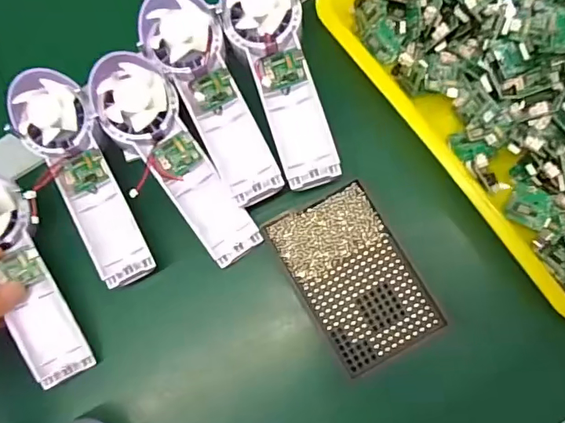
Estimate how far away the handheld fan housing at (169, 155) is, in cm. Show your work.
Edges: (98, 61), (255, 248)
True size ≈ 19.3 cm
Size in the image = √((255 - 98)² + (248 - 61)²) = 244 px
Focal length ≈ 460 px
Distance from the camera = focal length × true size / size in the image = 460 × 19.3 / 244 = 36.4 cm
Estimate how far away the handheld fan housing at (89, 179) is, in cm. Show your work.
Edges: (26, 70), (134, 282)
True size ≈ 18.8 cm
Size in the image = √((134 - 26)² + (282 - 70)²) = 238 px
Distance from the camera = focal length × true size / size in the image = 460 × 18.8 / 238 = 36.3 cm
